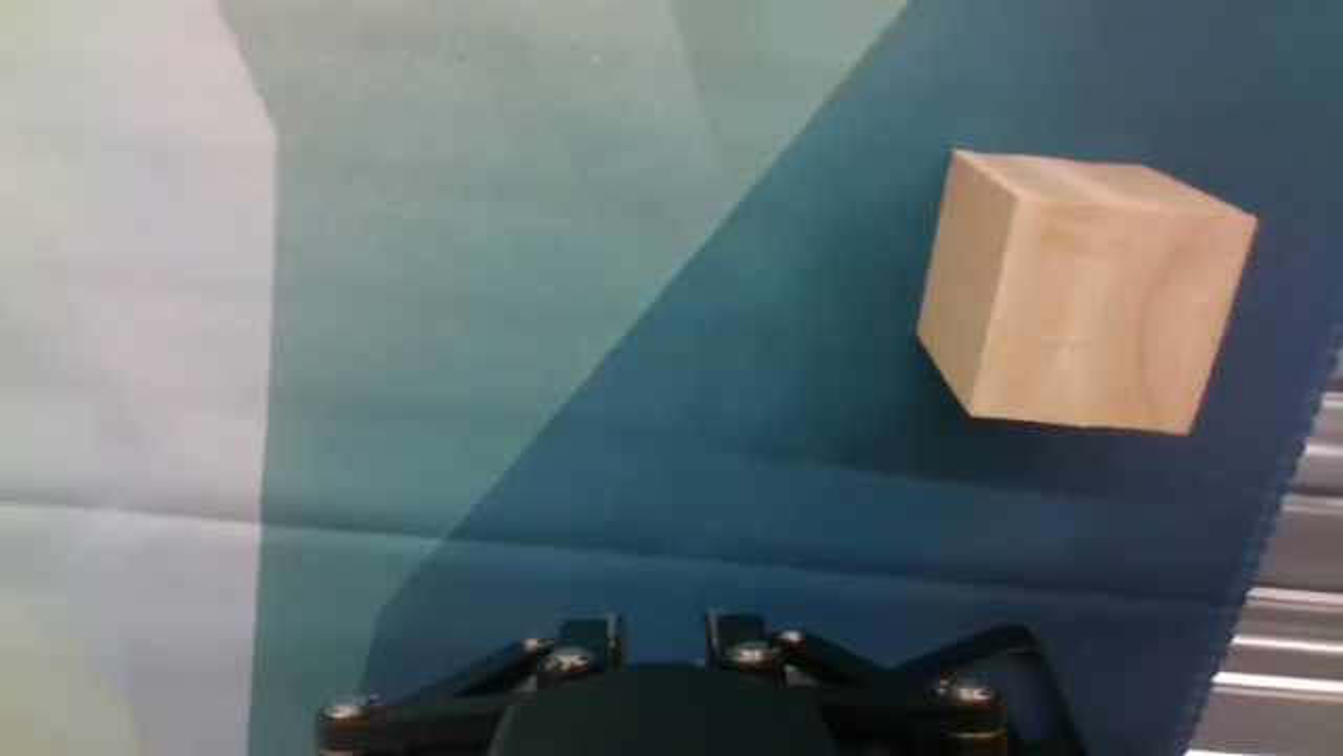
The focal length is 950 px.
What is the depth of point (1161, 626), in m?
0.347
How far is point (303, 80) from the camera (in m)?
0.272
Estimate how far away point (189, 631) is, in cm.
34.7
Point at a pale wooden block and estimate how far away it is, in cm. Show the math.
Pixel: (1088, 253)
Endpoints: (929, 266), (1224, 322)
Apparent size = √((1224 − 929)² + (322 − 266)²) = 300 px
True size ≈ 7.9 cm
Depth = focal length × true size ÷ apparent size = 950 × 7.9 ÷ 300 = 25.0 cm
